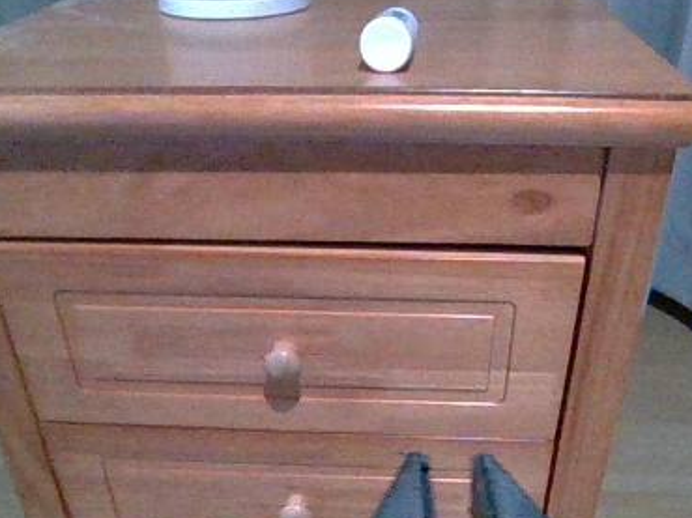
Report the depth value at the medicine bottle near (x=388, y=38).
425 millimetres
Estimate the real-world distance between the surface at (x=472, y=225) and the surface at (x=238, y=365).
183 millimetres
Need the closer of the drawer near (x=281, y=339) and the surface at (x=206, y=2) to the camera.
The drawer near (x=281, y=339)
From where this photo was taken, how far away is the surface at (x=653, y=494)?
788 millimetres
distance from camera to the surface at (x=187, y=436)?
536 millimetres
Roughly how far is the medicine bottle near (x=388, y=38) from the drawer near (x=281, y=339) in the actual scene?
197 millimetres
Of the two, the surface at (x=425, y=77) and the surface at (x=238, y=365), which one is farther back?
The surface at (x=238, y=365)
